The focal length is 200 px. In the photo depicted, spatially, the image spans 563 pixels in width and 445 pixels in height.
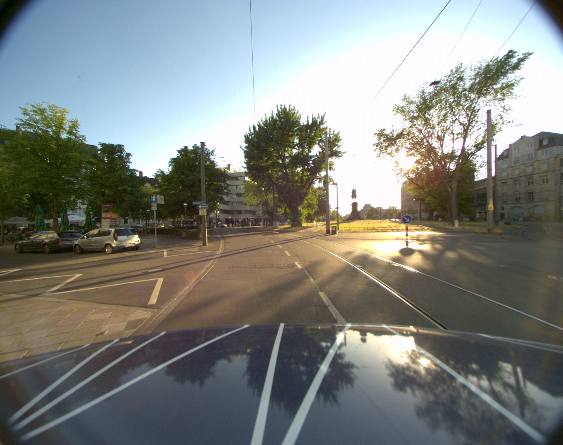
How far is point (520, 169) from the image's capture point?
59.7 metres

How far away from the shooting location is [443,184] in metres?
34.3

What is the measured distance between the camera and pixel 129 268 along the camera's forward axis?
840 centimetres

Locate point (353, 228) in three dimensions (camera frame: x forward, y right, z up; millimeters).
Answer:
(27620, 9910, -577)

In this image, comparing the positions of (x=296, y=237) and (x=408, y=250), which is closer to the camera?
(x=408, y=250)

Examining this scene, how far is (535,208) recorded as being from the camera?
57.1 metres

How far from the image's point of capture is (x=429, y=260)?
7051 mm

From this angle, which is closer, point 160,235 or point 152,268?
point 152,268

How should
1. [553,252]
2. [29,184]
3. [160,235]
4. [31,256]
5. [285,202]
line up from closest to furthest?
[553,252] → [31,256] → [29,184] → [160,235] → [285,202]

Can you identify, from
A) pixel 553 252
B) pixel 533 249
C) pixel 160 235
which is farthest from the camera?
pixel 160 235

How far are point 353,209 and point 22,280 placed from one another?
6516 centimetres

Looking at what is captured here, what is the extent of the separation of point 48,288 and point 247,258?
6.35m

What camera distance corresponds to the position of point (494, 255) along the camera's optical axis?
7.60m

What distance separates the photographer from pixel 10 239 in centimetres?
2050

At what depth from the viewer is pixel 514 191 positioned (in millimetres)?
61492

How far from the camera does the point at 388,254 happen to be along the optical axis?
8.71 metres

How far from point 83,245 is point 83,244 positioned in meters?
0.12

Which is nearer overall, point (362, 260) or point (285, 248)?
point (362, 260)

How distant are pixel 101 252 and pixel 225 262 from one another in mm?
8639

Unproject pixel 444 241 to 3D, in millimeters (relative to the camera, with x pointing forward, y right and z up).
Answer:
(12392, 10165, -1083)

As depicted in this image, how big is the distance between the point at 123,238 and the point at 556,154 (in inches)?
3701

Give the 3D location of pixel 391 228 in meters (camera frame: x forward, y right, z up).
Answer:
(25.90, 14.30, -0.50)

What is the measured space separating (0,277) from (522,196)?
322ft
